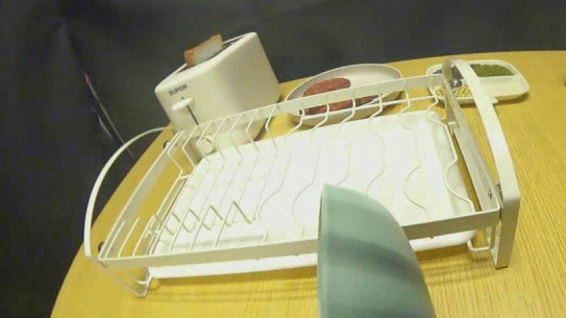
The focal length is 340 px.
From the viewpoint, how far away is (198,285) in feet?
1.168

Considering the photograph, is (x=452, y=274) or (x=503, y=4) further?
(x=503, y=4)

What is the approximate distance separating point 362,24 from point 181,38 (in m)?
0.441

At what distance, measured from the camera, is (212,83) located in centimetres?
46.5

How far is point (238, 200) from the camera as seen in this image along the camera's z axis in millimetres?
440

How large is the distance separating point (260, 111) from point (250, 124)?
0.175 feet

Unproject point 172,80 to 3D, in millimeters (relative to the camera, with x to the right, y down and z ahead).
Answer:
(-172, -132, 479)

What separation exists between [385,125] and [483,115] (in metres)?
0.254

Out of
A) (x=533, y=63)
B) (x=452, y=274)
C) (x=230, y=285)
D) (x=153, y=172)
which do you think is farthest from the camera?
(x=533, y=63)

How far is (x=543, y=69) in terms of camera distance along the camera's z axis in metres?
0.478

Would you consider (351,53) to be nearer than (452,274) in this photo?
No

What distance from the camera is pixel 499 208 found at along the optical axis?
180 millimetres

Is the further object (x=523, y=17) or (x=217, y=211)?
(x=523, y=17)

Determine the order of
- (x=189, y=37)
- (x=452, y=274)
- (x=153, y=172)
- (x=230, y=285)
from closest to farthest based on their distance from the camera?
(x=452, y=274), (x=230, y=285), (x=153, y=172), (x=189, y=37)

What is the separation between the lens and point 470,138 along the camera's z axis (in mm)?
255

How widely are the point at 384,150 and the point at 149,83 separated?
73.2 centimetres

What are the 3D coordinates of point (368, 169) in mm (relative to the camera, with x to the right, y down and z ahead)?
(101, 14, 396)

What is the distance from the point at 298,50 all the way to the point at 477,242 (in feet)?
2.184

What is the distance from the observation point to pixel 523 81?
1.389 feet

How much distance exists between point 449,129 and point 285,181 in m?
0.222

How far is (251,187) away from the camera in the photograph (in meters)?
0.454

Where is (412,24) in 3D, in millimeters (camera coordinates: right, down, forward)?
(259, -363, 692)

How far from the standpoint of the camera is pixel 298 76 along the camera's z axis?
0.819 meters
